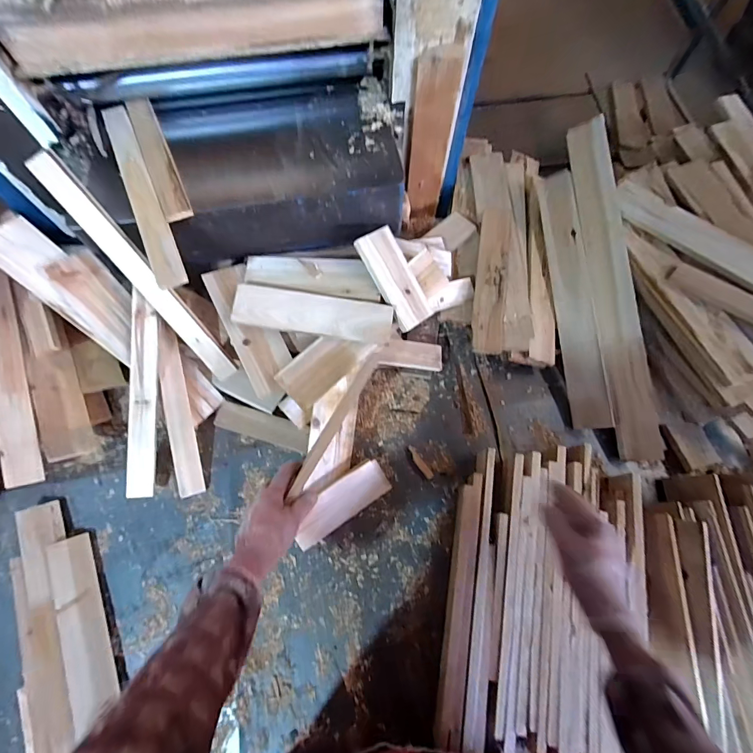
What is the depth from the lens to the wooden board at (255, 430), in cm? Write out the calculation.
Opposite edges: (216, 412), (308, 441)
Actual size parallel to the image plane ≈ 18.3 cm
Size in pixels = √((308 - 216)² + (441 - 412)²) = 96 px
Focal length ≈ 380 px
Distance from the camera = focal length × actual size / size in pixels = 380 × 18.3 / 96 = 72.4 cm
